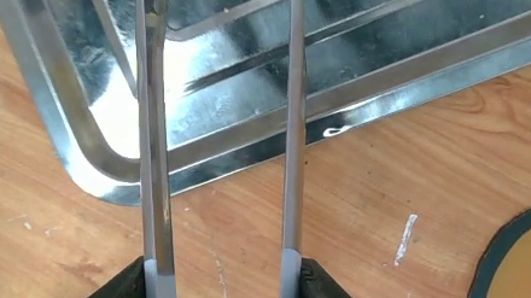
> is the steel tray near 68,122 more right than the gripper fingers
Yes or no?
No.
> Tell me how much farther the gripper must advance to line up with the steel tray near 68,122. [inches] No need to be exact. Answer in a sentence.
The axial distance from the jaws to the steel tray near 68,122 is 4 inches.
